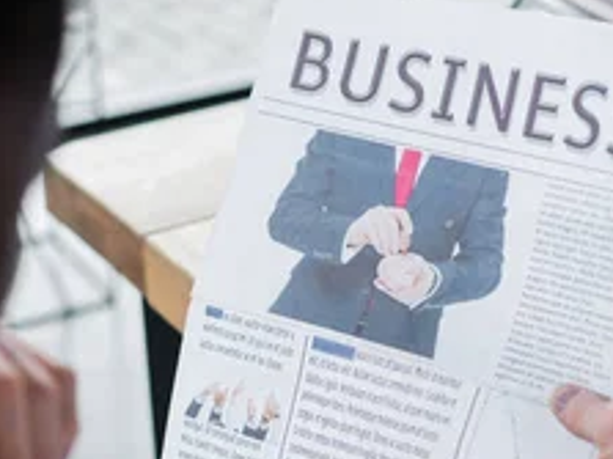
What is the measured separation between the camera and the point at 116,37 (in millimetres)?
3047

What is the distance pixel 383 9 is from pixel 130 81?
2.10 metres

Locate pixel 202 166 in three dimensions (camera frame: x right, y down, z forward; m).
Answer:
(-0.08, -0.05, 1.14)

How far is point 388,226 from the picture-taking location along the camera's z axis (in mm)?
799

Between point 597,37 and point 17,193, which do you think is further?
point 597,37

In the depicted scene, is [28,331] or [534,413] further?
[28,331]

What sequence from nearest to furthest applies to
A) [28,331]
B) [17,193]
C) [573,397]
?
1. [17,193]
2. [573,397]
3. [28,331]

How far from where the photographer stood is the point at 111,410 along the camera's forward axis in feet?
6.80

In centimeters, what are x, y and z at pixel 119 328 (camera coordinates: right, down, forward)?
(-29, 15, 228)

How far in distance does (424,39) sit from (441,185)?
0.28ft

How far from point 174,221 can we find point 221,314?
0.72ft

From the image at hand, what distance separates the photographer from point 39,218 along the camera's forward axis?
262 cm

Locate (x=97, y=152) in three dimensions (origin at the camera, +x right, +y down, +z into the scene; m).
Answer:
(-0.17, -0.06, 1.18)

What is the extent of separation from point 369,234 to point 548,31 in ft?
0.46

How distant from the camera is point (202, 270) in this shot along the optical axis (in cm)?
84

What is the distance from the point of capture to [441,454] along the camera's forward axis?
760 mm

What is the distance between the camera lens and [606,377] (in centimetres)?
73

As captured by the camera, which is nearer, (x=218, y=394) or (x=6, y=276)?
(x=6, y=276)

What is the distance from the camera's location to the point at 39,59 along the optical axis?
17.3 inches

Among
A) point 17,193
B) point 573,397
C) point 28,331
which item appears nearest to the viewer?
point 17,193

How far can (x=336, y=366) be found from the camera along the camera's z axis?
80 cm

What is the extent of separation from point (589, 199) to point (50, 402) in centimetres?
29

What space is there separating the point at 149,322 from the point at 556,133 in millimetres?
482
